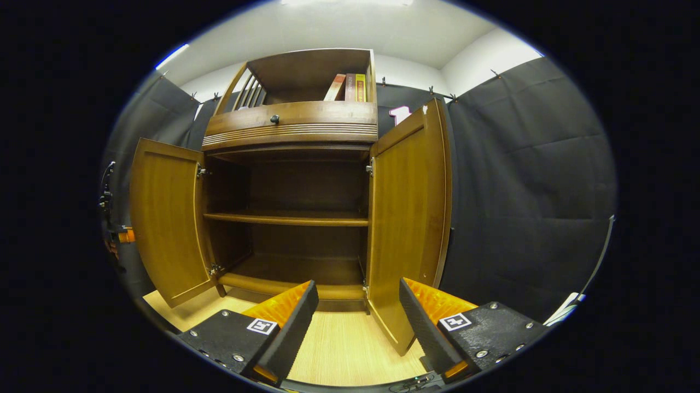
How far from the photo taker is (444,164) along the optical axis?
17.7cm

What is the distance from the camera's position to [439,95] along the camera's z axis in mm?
1021

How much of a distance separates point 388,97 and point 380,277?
1.212m

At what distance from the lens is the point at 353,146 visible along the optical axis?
1.489 feet

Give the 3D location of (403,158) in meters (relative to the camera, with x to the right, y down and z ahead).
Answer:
(0.090, -0.083, 0.287)

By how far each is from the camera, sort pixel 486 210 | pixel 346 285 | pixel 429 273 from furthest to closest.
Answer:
pixel 486 210 > pixel 346 285 > pixel 429 273

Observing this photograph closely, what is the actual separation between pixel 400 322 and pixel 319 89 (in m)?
1.193

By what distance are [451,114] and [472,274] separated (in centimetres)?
129.8

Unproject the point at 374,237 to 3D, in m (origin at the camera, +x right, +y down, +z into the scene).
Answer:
(0.059, 0.106, 0.442)

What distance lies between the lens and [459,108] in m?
0.953

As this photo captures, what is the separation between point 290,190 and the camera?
0.803 metres

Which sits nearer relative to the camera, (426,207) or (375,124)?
(426,207)

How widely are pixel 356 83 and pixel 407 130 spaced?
56.0 centimetres

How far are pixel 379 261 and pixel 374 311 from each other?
0.608 ft

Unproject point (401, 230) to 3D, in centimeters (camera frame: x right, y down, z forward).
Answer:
(8.6, 5.8, 29.3)

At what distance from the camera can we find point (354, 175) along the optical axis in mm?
811

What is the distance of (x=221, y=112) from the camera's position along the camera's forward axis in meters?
0.442

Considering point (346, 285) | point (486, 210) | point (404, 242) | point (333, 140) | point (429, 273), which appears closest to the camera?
point (429, 273)

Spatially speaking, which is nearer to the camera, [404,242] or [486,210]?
[404,242]

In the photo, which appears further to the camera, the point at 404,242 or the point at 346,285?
the point at 346,285

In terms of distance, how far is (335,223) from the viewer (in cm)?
46.3

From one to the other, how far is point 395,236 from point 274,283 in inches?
19.89

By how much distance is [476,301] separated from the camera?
2.318 ft
